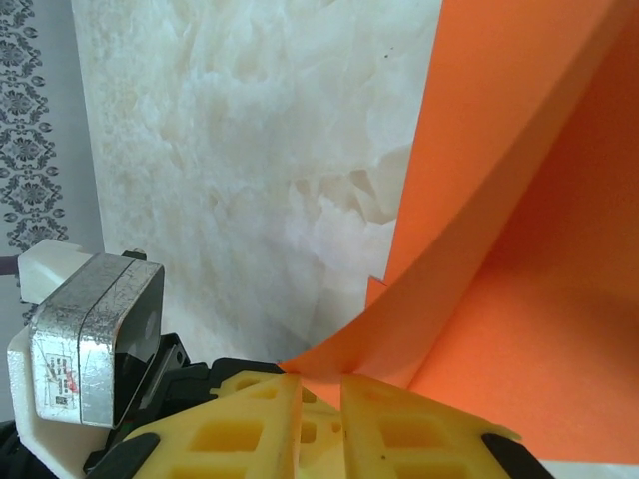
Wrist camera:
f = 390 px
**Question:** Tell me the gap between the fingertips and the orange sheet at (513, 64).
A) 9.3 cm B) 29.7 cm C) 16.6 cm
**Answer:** A

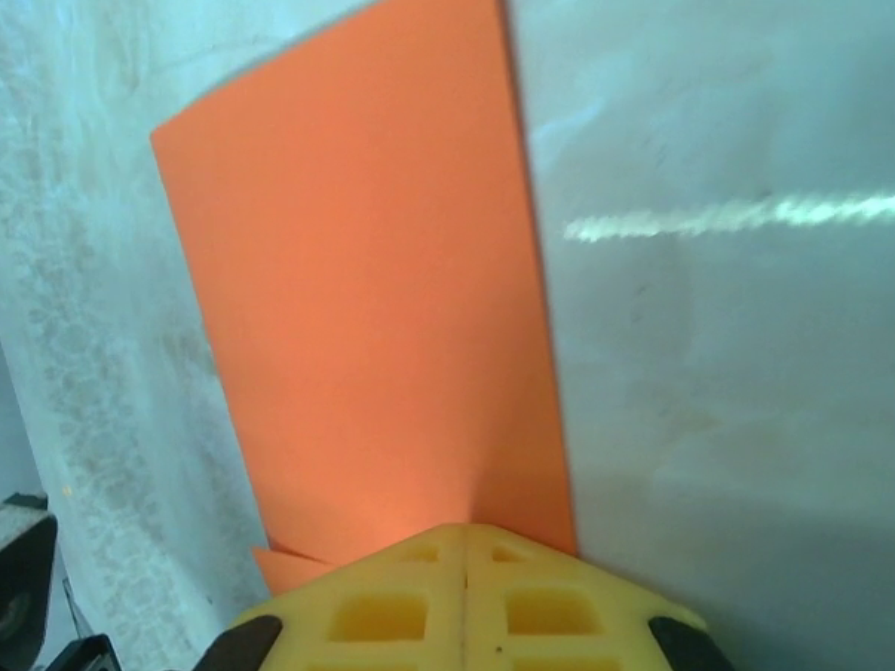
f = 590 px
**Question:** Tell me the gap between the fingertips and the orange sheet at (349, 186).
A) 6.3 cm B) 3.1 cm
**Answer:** A

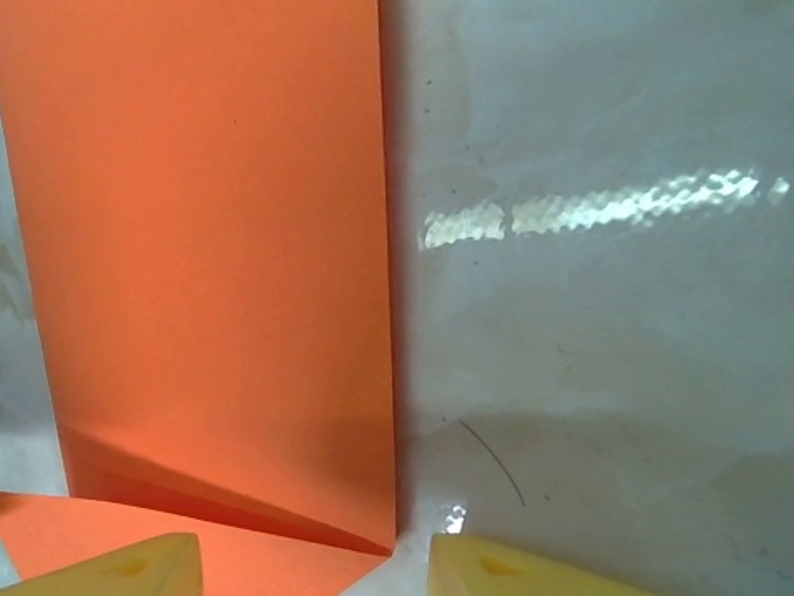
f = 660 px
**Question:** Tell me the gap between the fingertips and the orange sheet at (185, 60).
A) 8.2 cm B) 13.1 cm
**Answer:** A

